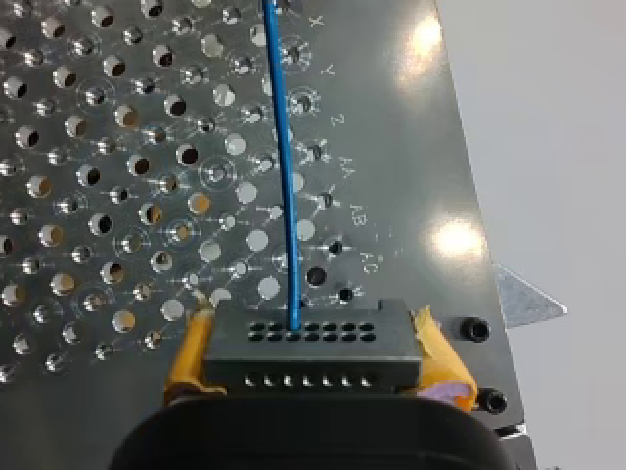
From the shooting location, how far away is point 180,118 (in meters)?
0.24

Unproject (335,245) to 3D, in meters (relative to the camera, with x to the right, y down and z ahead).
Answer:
(0.009, 0.004, 0.242)

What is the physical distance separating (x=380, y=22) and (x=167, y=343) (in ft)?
0.51

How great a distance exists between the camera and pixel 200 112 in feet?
0.78

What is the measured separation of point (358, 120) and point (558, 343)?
5.25 inches

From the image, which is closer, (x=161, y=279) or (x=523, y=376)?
(x=161, y=279)

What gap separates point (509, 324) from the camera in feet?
0.86

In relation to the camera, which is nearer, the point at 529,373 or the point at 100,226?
the point at 100,226

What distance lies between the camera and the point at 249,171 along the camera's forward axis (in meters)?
0.24

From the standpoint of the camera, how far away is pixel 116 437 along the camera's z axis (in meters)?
0.23

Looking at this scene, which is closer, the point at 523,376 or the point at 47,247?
the point at 47,247

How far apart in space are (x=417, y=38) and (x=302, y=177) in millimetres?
73

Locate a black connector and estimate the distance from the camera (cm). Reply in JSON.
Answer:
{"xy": [313, 357], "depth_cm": 10.7}

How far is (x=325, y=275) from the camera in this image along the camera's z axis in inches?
9.50

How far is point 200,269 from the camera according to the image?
0.24m

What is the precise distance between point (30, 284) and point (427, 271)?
0.527ft

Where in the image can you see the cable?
[286,169]

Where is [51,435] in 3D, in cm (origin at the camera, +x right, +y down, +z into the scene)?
(-10.5, 8.1, 23.4)

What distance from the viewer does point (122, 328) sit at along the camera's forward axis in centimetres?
23.6
